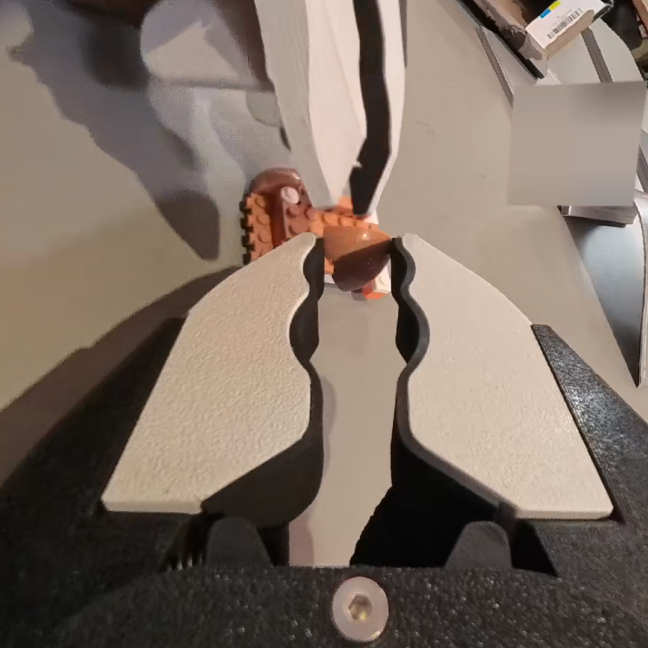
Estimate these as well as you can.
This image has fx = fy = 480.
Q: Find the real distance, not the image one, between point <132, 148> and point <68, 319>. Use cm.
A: 6.9 centimetres
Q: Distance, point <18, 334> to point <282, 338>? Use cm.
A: 8.9 centimetres
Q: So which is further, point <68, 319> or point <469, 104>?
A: point <469, 104>
